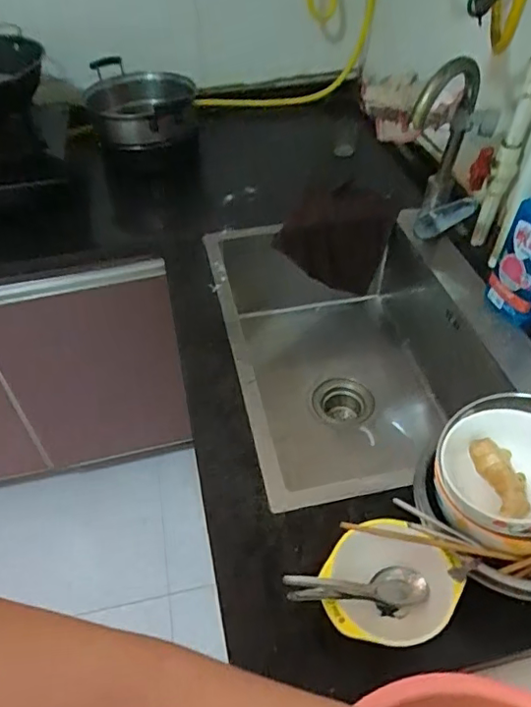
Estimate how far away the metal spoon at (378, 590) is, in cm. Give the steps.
Edges: (287, 596), (428, 584)
Real span parallel to the image plane ≈ 13.9 cm
Apparent span = √((428 - 287)² + (596 - 584)²) = 142 px
Focal length ≈ 560 px
Depth = focal length × real span / apparent span = 560 × 13.9 / 142 = 54.8 cm
